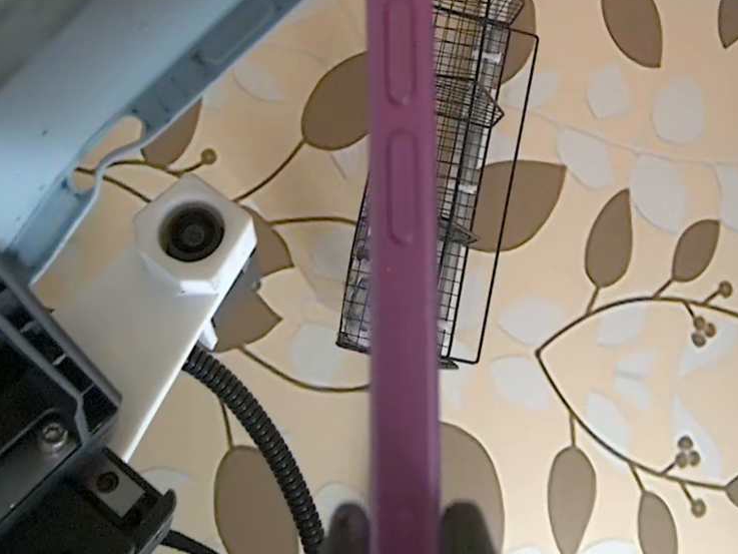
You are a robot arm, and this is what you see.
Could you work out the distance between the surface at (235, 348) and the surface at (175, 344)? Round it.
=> 53 cm
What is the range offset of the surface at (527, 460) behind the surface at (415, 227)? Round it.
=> 68 cm
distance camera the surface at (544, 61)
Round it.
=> 75 cm
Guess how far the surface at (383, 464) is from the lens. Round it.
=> 8 cm
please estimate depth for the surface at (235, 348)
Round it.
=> 75 cm
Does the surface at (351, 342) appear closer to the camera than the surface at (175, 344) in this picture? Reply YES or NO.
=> NO
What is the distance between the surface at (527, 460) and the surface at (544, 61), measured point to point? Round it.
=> 42 cm
